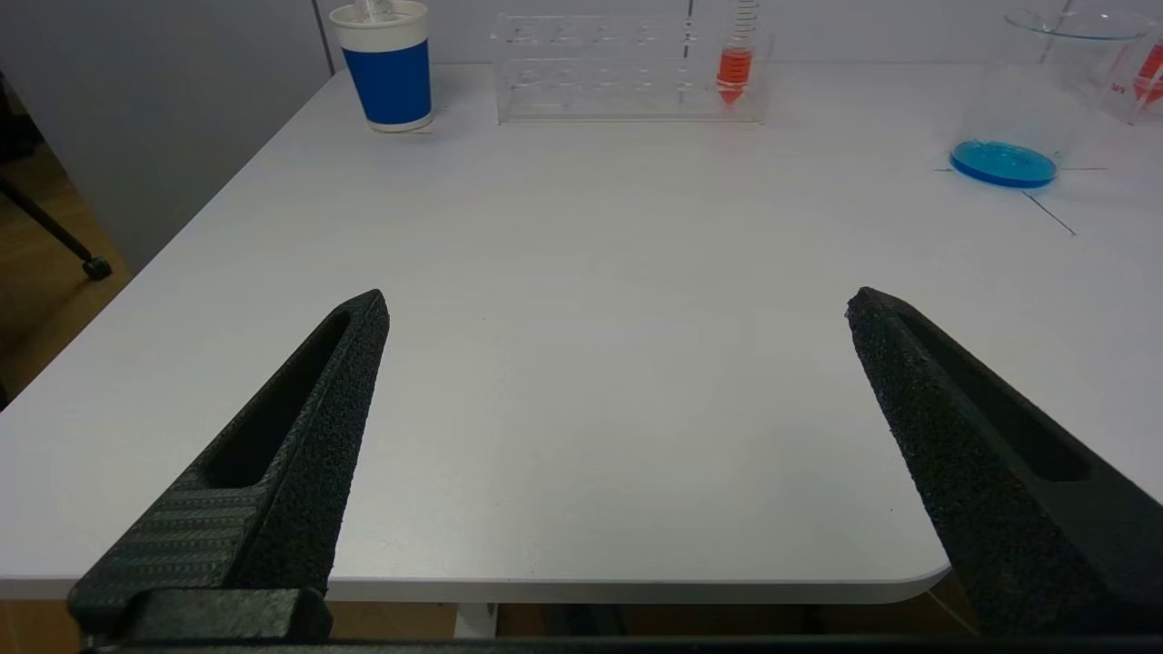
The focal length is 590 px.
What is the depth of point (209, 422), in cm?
26.8
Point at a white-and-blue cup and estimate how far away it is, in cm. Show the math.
Pixel: (385, 46)
Edges: (350, 71), (428, 62)
Span in pixels = √((428 - 350)² + (71 - 62)²) = 79 px
Physical span ≈ 6.5 cm
Depth = focal length × physical span / span in pixels = 590 × 6.5 / 79 = 48.5 cm
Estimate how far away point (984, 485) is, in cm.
7.9
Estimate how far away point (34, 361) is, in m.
1.51
